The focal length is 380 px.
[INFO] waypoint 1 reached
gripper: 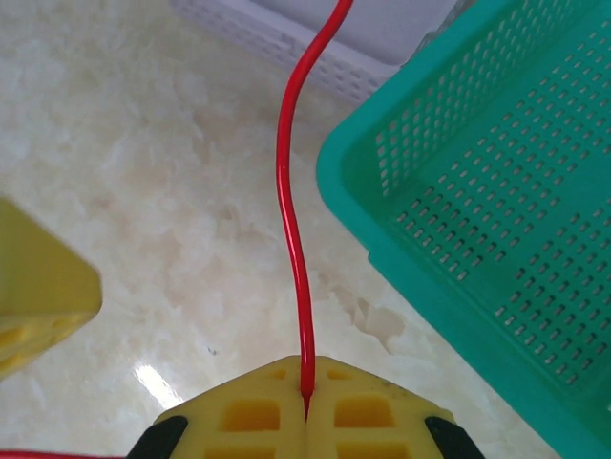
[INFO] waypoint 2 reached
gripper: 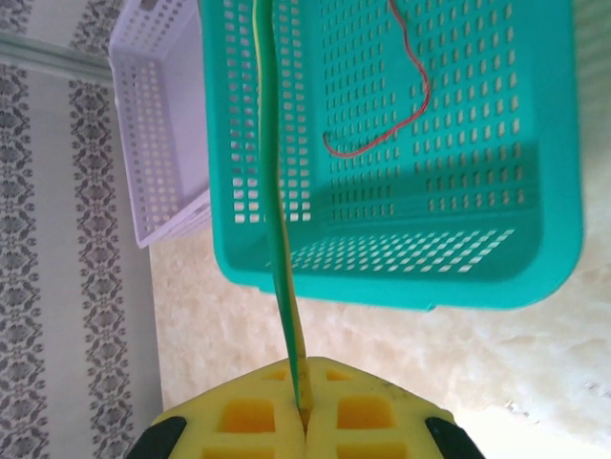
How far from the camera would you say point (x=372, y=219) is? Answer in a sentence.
Relative to the camera, point (x=372, y=219) sits at a depth of 328 mm.

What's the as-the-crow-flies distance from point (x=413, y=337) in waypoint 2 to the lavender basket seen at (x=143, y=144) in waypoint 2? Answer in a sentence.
Point (x=413, y=337) in waypoint 2 and the lavender basket seen at (x=143, y=144) in waypoint 2 sit about 497 mm from each other.

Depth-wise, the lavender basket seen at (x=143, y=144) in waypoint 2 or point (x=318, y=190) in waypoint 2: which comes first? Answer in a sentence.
Of the lavender basket seen at (x=143, y=144) in waypoint 2 and point (x=318, y=190) in waypoint 2, the one in front from the camera's view is point (x=318, y=190) in waypoint 2.

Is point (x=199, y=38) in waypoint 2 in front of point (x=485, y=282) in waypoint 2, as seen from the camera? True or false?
False.

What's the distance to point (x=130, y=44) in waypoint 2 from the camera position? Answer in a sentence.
As far as I can tell, point (x=130, y=44) in waypoint 2 is 584 mm from the camera.

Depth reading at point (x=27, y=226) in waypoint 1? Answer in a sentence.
Point (x=27, y=226) in waypoint 1 lies at roughly 96 mm from the camera.

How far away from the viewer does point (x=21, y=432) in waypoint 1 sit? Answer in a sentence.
Measured from the camera, point (x=21, y=432) in waypoint 1 is 289 mm away.

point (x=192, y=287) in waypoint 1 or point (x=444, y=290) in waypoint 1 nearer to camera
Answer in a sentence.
Between point (x=192, y=287) in waypoint 1 and point (x=444, y=290) in waypoint 1, the one closer to the camera is point (x=444, y=290) in waypoint 1.

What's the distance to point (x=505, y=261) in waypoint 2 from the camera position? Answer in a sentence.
The distance between the lens and point (x=505, y=261) in waypoint 2 is 174 mm.

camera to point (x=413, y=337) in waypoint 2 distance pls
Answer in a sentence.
As far as I can tell, point (x=413, y=337) in waypoint 2 is 306 mm from the camera.

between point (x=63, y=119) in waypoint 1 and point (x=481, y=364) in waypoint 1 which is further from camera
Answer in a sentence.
Of point (x=63, y=119) in waypoint 1 and point (x=481, y=364) in waypoint 1, the one farther from the camera is point (x=63, y=119) in waypoint 1.

